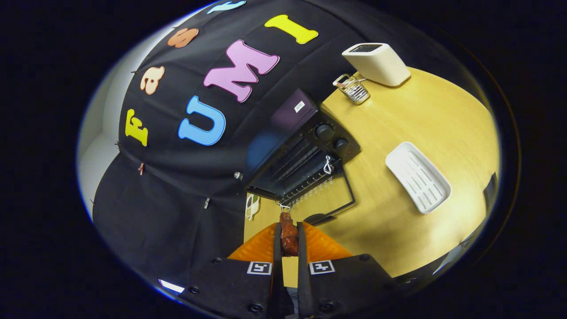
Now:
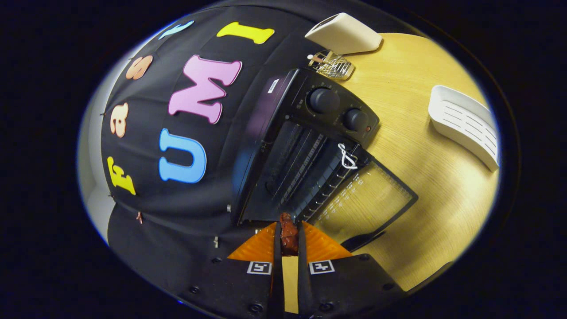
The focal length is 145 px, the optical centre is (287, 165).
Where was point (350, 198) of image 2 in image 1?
[322, 190]
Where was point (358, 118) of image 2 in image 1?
[342, 146]
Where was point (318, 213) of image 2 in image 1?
[301, 193]
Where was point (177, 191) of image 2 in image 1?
[188, 150]
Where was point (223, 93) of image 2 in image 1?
[256, 79]
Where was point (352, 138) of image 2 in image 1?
[337, 155]
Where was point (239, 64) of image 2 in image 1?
[277, 58]
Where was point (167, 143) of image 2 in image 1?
[194, 108]
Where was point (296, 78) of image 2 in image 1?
[313, 116]
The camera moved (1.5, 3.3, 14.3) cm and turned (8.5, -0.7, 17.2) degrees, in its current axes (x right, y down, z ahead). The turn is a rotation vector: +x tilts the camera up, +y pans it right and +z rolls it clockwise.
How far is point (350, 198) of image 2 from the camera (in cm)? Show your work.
Same point in image 1: (322, 190)
Lens distortion: too large to triangulate
Estimated depth ~ 25.6 cm
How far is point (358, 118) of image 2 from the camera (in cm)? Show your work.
Same point in image 1: (342, 146)
Lens distortion: too large to triangulate
Estimated depth ~ 17.1 cm
